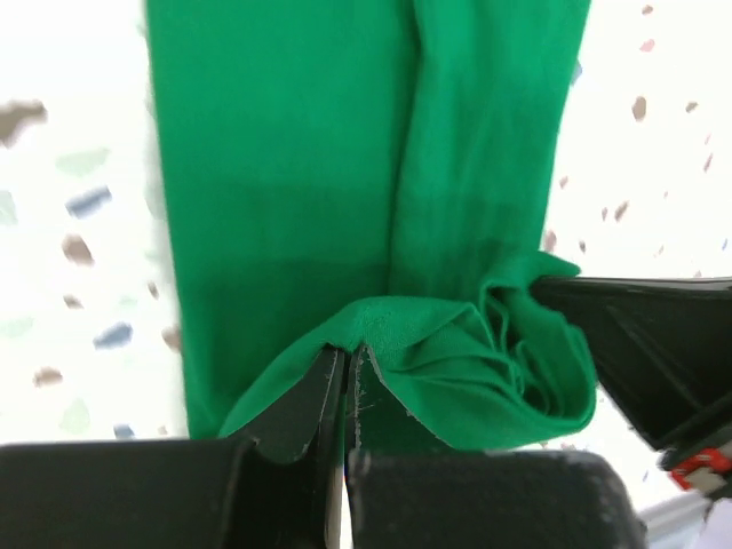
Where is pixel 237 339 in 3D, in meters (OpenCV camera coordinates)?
(-0.063, 0.028, 0.207)

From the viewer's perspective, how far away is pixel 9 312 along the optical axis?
0.168 m

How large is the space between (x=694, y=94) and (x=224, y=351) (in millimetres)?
367

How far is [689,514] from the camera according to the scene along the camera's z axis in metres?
0.605

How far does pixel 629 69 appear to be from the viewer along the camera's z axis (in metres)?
0.283

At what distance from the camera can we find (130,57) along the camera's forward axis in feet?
0.525

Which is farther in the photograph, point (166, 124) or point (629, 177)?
point (629, 177)

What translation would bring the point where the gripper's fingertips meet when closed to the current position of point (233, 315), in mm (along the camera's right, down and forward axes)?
(-55, -8, 55)

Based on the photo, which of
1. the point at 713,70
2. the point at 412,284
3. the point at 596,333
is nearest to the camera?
the point at 596,333

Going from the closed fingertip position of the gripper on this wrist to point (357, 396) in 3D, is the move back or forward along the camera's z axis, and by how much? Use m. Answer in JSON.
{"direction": "back", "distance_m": 0.051}

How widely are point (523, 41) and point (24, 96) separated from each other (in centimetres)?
21.2

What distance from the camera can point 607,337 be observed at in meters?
0.184

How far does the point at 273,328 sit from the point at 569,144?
21.2 cm

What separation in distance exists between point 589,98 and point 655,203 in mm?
122

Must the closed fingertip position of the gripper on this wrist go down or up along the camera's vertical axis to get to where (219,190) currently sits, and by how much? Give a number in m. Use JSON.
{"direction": "up", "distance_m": 0.061}

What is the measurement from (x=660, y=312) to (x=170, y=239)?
196mm

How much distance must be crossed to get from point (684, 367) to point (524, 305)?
6.3cm

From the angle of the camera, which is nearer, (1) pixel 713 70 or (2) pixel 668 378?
(2) pixel 668 378

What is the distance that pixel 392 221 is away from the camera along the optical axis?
225mm

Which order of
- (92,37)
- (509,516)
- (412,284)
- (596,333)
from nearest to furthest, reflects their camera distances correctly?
(509,516) < (92,37) < (596,333) < (412,284)

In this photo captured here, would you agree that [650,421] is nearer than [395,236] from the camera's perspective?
Yes

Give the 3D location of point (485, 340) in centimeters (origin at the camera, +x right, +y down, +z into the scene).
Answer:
(4.9, 2.7, 19.5)

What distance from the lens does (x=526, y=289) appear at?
20.3 centimetres

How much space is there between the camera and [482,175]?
9.23 inches

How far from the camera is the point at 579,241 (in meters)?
0.314

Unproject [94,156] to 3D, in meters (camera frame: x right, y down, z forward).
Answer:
(-0.104, -0.046, 0.165)

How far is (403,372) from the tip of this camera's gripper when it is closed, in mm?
48
